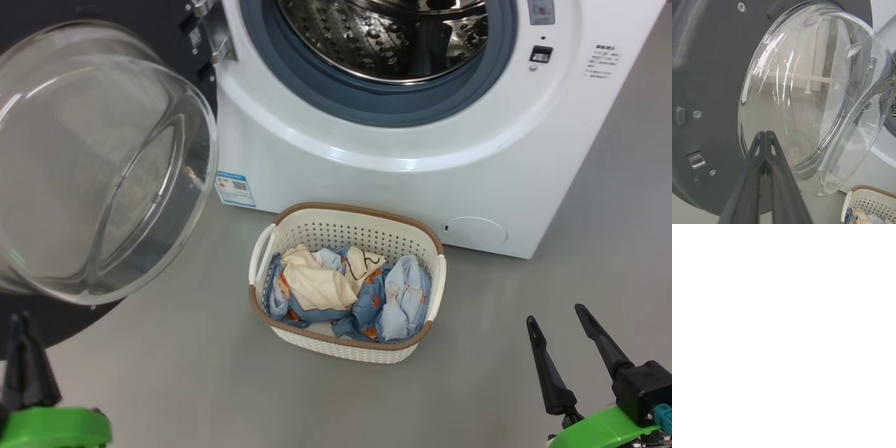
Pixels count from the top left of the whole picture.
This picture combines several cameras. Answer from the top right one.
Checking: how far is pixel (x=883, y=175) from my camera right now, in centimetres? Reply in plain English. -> Pixel (x=883, y=175) lies at roughly 49.0cm from the camera.
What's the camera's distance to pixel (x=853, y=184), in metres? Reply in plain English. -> In this image, the depth of pixel (x=853, y=184) is roughly 0.559m.
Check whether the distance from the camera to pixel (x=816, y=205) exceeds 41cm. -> yes
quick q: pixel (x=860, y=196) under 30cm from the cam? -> no
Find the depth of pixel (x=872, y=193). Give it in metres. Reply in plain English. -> The distance between the lens and pixel (x=872, y=193) is 0.485m.
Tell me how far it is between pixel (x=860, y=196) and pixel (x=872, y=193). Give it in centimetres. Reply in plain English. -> Measured in 3D, the distance from pixel (x=860, y=196) to pixel (x=872, y=193) is 4.2cm.
